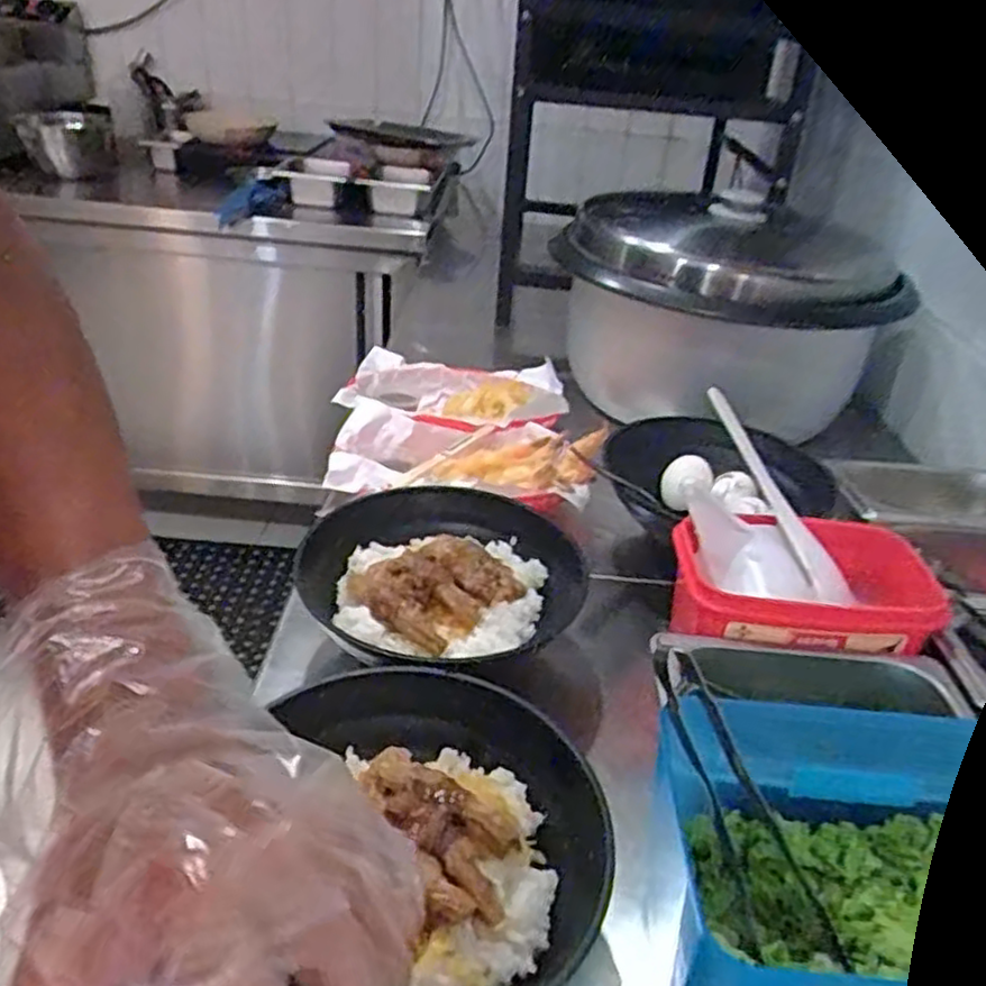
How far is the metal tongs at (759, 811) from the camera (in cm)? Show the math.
Opposite edges: (675, 652), (834, 965)
Actual size ≈ 16.0 cm
Apparent size = √((834 − 675)² + (965 − 652)²) = 351 px
Focal length ≈ 800 px
Distance = focal length × actual size / apparent size = 800 × 16.0 / 351 = 36.5 cm
